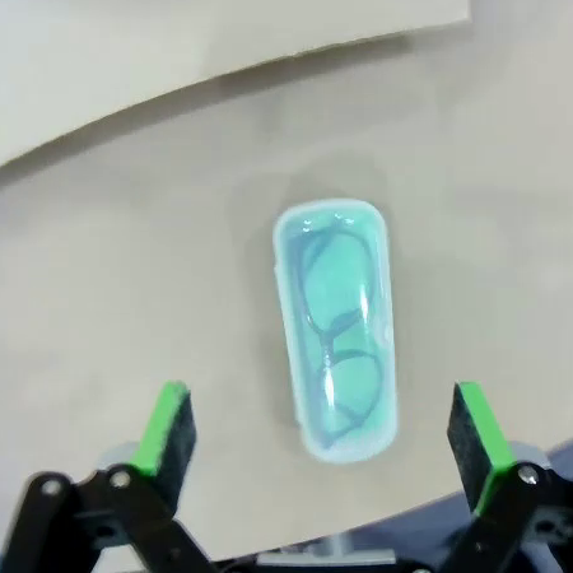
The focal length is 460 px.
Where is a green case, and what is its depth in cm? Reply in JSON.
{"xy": [335, 345], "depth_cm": 25.4}
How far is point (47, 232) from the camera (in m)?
0.223
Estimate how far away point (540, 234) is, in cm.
29.1
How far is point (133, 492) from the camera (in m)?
0.085
